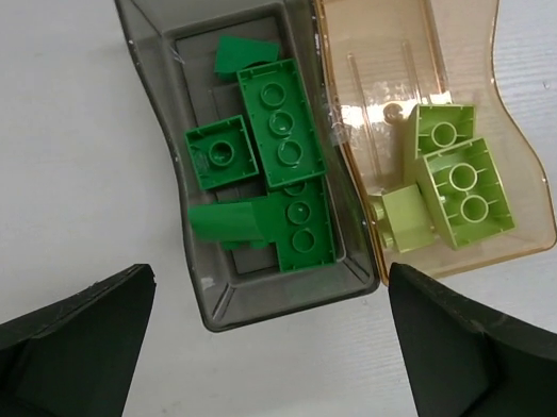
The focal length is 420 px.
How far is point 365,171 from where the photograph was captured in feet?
0.788

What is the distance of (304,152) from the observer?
0.219 meters

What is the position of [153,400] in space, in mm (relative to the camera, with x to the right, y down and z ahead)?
(-76, 117, 249)

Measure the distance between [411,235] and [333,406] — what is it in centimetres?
12.0

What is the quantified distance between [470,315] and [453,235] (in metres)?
0.111

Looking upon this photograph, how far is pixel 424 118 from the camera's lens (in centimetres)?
21.9

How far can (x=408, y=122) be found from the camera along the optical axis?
0.227m

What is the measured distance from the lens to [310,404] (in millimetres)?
248

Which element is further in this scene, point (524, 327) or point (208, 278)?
point (208, 278)

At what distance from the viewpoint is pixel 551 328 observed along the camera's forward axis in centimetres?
24.6

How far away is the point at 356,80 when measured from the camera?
23.9cm

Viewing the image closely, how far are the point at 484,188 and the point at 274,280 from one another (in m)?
0.119

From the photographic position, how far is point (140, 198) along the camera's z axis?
24.4 centimetres

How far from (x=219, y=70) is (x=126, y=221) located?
102 mm

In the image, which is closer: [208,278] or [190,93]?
[208,278]

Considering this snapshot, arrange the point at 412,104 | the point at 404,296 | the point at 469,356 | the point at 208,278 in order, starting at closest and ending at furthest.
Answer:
the point at 469,356, the point at 404,296, the point at 208,278, the point at 412,104

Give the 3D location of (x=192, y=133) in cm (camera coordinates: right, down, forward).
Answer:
(-4.5, -3.9, 21.9)
